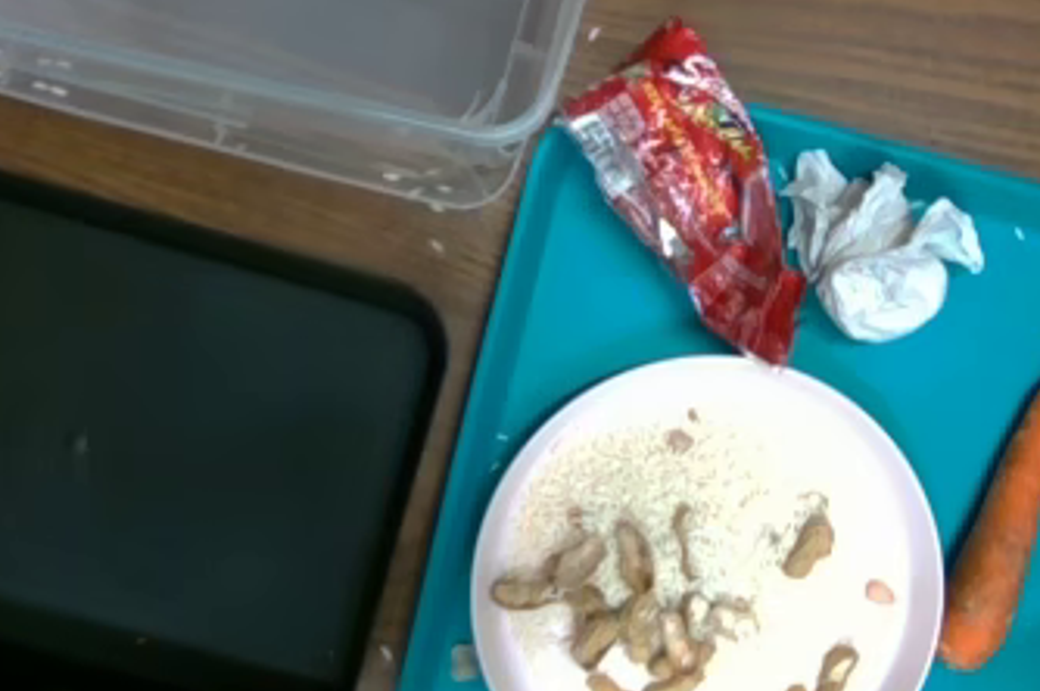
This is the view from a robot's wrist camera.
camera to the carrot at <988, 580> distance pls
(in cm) 39.7 centimetres
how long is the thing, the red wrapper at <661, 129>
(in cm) 12.1 centimetres
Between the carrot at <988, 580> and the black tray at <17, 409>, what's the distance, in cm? 38.7 centimetres
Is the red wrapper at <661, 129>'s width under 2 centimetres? no
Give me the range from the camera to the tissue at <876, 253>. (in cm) 38.9 centimetres
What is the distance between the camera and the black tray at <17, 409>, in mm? 394 millimetres
